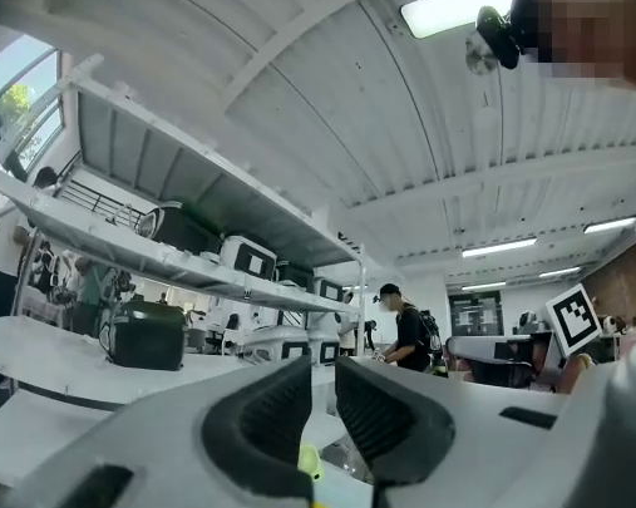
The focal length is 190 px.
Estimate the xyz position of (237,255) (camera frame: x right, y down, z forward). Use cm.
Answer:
(-37.2, 0.4, 84.1)

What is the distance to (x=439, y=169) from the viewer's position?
5.854ft

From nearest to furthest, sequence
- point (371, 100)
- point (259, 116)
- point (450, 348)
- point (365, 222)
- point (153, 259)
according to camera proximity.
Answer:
point (450, 348) < point (153, 259) < point (371, 100) < point (259, 116) < point (365, 222)

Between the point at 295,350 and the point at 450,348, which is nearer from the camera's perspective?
the point at 450,348

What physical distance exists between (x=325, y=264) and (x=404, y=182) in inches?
55.24

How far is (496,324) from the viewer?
4.113 metres

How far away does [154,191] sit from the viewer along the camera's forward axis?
34.49 inches

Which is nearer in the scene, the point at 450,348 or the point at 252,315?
the point at 450,348

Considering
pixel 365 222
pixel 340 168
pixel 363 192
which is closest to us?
pixel 340 168

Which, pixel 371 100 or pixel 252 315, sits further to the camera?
pixel 252 315

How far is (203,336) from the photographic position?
2452 mm

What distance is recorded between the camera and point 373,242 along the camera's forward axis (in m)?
3.334

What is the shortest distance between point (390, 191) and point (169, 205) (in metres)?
2.294

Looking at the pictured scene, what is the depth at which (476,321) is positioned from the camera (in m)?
4.477

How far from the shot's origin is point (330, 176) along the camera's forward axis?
7.072 ft

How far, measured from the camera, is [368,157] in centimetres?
184.0

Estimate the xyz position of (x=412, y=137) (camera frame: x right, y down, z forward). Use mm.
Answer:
(876, -1115, 1520)

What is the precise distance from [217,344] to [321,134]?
4898 mm

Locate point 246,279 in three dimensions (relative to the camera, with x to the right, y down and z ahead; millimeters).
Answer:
(-275, 95, 698)

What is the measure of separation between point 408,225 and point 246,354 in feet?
9.381

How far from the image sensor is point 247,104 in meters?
1.376

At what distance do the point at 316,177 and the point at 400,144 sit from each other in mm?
1014

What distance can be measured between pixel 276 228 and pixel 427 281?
473.6 cm
